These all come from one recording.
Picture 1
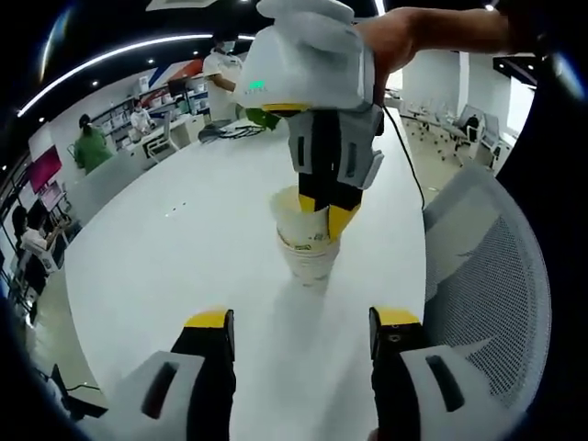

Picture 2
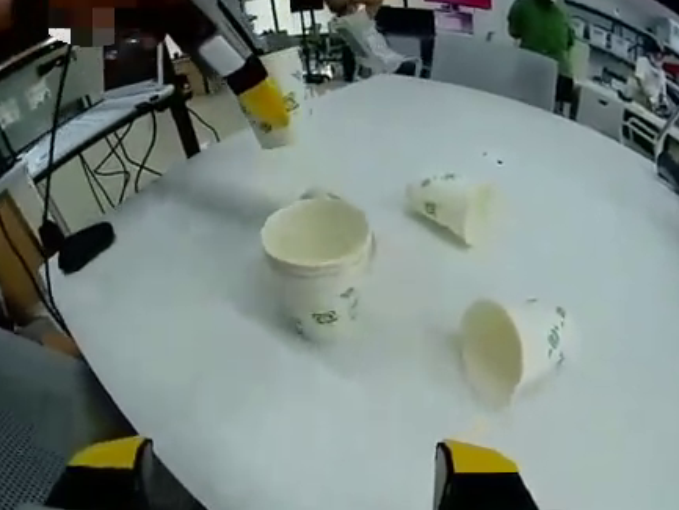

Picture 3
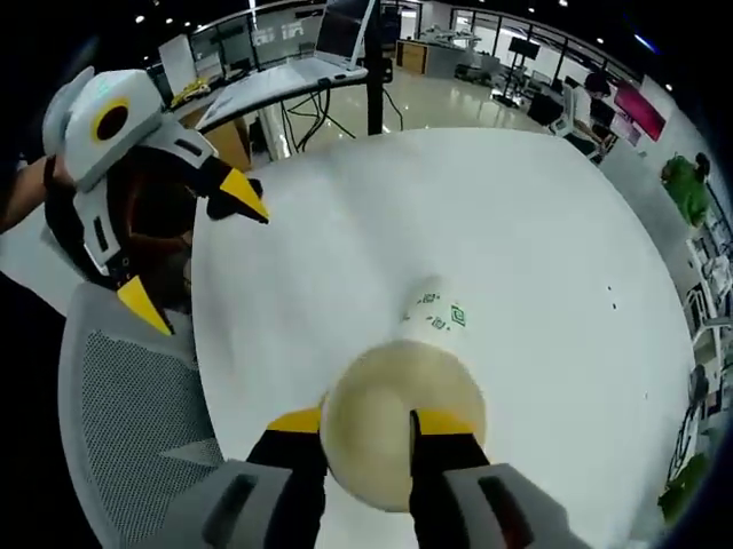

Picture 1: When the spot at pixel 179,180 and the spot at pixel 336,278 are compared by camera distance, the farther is the spot at pixel 179,180.
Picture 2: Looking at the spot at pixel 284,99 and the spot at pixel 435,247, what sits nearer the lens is the spot at pixel 284,99.
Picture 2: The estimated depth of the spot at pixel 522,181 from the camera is 46.2 cm.
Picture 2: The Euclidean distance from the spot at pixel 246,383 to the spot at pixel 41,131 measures 626.7 cm.
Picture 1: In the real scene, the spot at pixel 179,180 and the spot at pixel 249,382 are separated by 67.6 cm, point to point.
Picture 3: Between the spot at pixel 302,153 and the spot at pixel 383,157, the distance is 15.0 cm.
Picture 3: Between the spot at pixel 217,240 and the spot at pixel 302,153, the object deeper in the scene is the spot at pixel 302,153.
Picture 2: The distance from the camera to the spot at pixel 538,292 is 29.2 cm.
